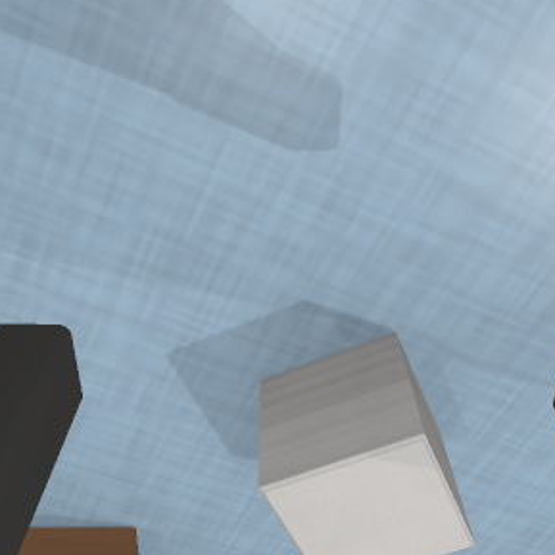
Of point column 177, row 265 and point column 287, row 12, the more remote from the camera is point column 177, row 265.
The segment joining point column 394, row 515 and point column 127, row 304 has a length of 7 centimeters.
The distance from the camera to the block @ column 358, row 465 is 13 centimeters.
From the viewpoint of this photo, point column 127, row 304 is 15 centimeters away.
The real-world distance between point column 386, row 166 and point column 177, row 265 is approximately 5 centimeters.
